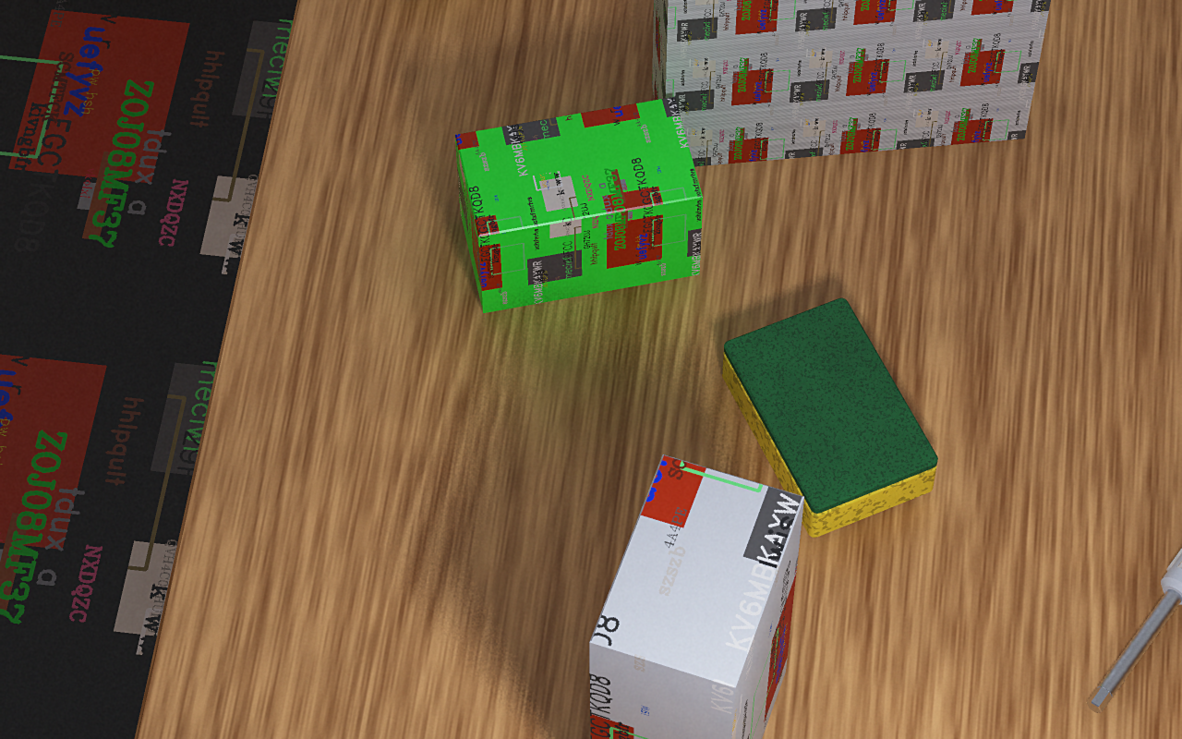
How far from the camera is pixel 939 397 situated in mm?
1635

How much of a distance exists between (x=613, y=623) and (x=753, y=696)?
101 millimetres

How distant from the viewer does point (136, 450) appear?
2.57 m

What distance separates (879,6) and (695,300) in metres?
0.18

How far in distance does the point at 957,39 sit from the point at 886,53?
0.04 meters

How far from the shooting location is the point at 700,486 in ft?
4.62

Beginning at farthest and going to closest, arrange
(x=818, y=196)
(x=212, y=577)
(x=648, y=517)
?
(x=818, y=196)
(x=212, y=577)
(x=648, y=517)

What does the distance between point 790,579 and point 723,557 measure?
0.07m

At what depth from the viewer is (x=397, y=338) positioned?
165.5 centimetres

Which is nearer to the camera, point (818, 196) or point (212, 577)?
point (212, 577)

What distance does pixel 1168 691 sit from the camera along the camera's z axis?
154.7 centimetres

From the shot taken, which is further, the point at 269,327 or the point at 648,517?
the point at 269,327

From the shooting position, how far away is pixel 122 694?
245.5 centimetres

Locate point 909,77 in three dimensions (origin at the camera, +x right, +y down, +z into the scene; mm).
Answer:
(166, -152, 1661)

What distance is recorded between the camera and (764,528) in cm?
139.5

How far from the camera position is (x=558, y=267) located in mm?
1640

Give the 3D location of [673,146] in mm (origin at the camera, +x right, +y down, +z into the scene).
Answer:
(42, -114, 1629)

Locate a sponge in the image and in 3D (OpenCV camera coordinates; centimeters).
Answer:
(829, 417), at (11.9, 2.4, 159.2)
